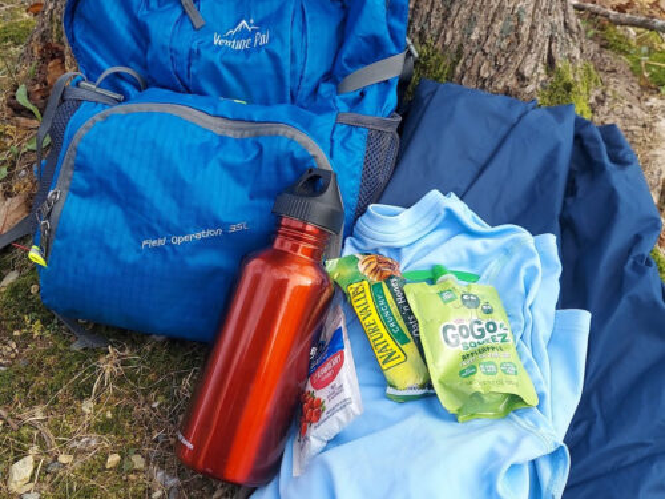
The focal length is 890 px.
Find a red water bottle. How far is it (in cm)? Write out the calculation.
Location: (265, 342)
Opposite edges: (220, 478), (323, 172)
Size in the image = √((323 - 220)² + (478 - 172)²) = 323 px
True size ≈ 26.4 cm
Distance from the camera = focal length × true size / size in the image = 890 × 26.4 / 323 = 72.7 cm
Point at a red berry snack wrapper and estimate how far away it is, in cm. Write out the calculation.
Location: (327, 390)
Opposite edges: (301, 474), (342, 297)
Size in the image = √((342 - 301)² + (474 - 297)²) = 182 px
True size ≈ 14.9 cm
Distance from the camera = focal length × true size / size in the image = 890 × 14.9 / 182 = 72.9 cm
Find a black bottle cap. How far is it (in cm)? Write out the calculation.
Location: (314, 200)
Opposite edges: (278, 194), (343, 208)
Size in the image = √((343 - 278)² + (208 - 194)²) = 66 px
True size ≈ 5.4 cm
Distance from the camera = focal length × true size / size in the image = 890 × 5.4 / 66 = 72.8 cm
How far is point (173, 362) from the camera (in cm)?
84.2
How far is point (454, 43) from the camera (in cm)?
91.3
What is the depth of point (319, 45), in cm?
82.3
